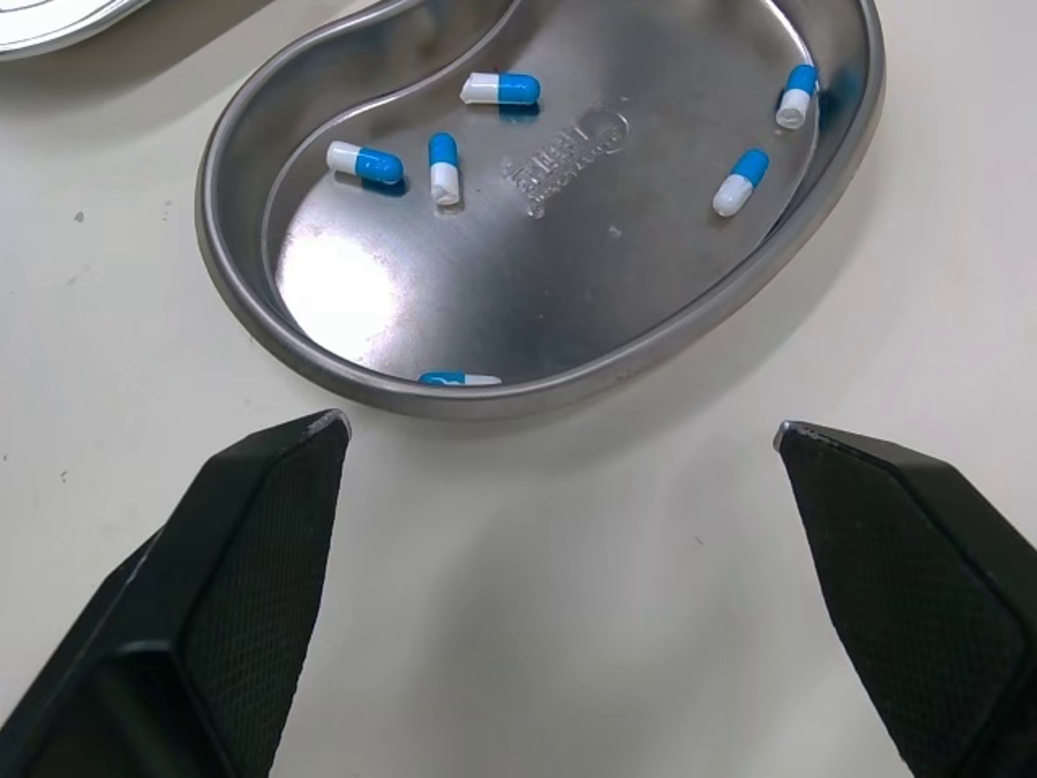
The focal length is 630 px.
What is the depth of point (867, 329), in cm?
15.4
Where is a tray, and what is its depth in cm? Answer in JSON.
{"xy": [556, 287], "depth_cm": 15.5}
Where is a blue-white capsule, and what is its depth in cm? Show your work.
Position in the image: (483, 88)
Edge pixels: (464, 89), (540, 89)
Size in pixels = 540 - 464 = 76 px
Real size: about 2.0 cm
Depth = focal length * real size / size in pixels = 630 * 2.0 / 76 = 16.6 cm
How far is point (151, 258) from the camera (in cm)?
16.3
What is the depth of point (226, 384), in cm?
15.2
